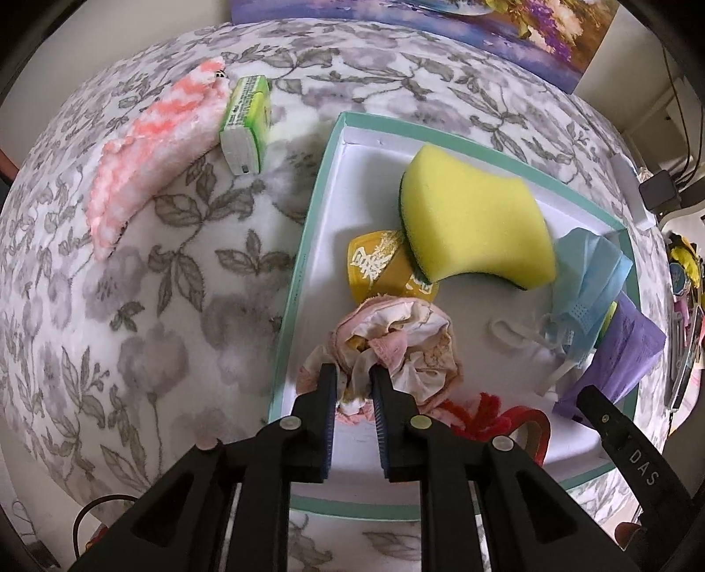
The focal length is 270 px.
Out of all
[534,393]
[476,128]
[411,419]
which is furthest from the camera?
[476,128]

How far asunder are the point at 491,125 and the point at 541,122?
0.103m

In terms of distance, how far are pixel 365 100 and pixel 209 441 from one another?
25.3cm

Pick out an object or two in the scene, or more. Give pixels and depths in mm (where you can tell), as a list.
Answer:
- yellow sponge (475,220): 118 mm
- blue face mask (590,281)
- crumpled pink-and-cream cloth (396,347): 114 mm
- yellow sachet (374,268): 136 mm
- purple packet (629,352)
- green tissue pack (246,123): 120 mm

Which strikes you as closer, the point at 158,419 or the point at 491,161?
the point at 158,419

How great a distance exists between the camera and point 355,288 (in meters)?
0.136

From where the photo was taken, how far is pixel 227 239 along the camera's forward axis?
0.505ft

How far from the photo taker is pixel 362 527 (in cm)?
12.5

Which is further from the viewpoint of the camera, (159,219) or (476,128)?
(476,128)

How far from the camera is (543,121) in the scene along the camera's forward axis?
0.684ft

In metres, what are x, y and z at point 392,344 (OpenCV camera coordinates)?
(0.018, 0.018, 0.114)

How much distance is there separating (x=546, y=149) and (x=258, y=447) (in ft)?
1.111

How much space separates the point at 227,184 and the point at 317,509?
0.674 feet

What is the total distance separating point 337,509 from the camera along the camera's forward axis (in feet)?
0.350

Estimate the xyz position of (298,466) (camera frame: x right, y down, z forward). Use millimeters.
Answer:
(-15, 46, 64)

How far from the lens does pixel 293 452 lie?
69mm

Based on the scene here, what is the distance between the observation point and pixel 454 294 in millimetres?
154

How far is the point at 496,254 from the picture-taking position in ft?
0.388
